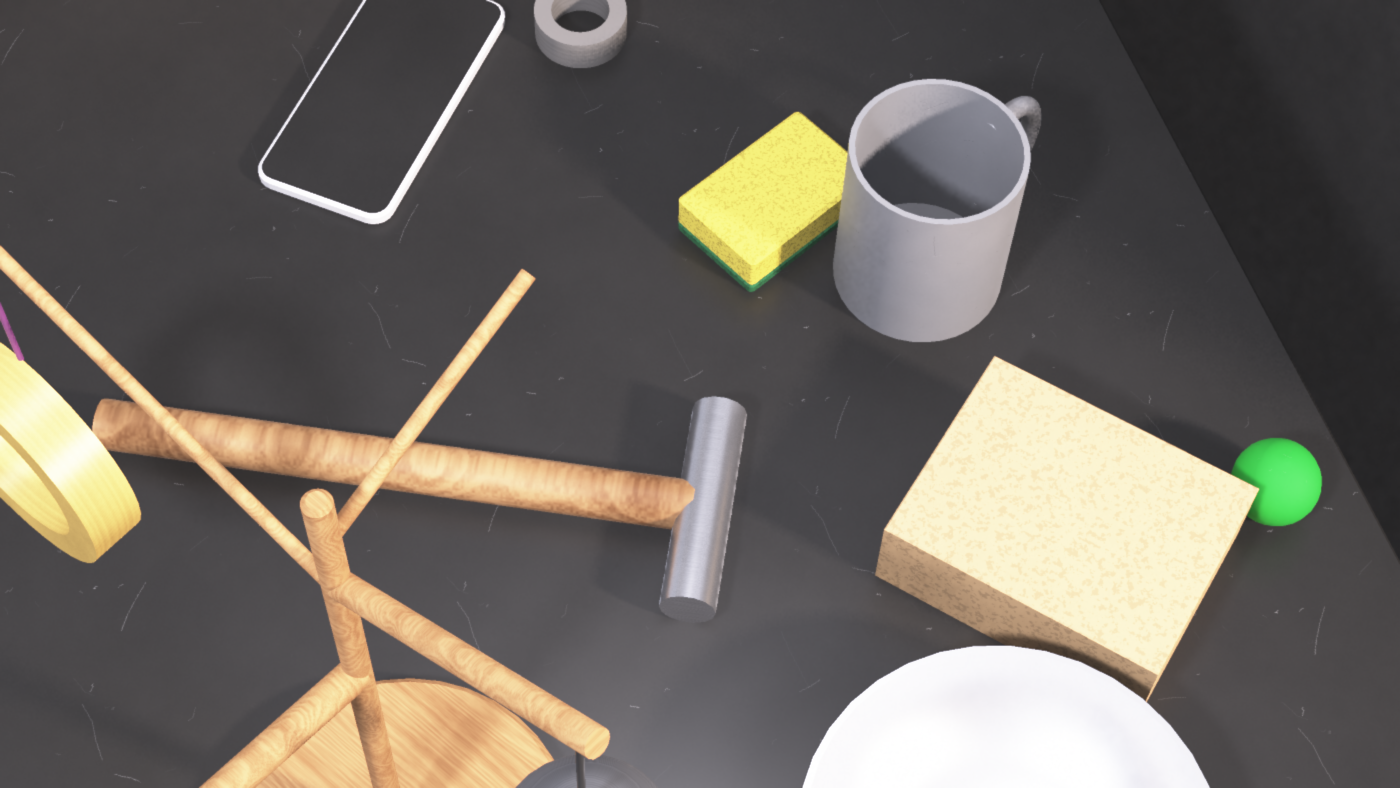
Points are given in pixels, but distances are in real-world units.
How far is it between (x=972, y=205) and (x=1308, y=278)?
19.39 inches

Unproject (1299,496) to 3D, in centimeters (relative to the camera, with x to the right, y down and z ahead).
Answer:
(28.5, 4.9, 109.4)

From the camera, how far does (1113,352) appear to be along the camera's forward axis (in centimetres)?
117.6

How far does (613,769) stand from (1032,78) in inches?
23.40

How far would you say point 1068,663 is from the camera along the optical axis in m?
1.031

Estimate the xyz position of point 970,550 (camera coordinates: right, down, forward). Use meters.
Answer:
(0.125, 0.072, 1.060)

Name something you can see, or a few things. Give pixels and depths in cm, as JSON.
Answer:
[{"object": "sponge", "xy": [768, 202], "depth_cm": 118.6}, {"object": "phone", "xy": [380, 104], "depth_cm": 123.7}]

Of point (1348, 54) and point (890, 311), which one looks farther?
point (1348, 54)

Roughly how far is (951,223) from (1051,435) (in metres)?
0.111

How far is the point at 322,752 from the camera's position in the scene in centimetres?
103.7

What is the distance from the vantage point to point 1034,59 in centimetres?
127.5

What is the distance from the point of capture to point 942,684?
104.1cm

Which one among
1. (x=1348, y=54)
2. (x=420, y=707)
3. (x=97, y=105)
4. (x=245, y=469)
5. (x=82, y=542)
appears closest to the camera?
(x=82, y=542)

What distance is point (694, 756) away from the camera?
1055 mm

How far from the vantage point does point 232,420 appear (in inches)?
43.87

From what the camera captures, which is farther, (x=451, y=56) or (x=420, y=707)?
(x=451, y=56)

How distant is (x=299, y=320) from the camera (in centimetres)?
117.4

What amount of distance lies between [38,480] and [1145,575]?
1.618ft
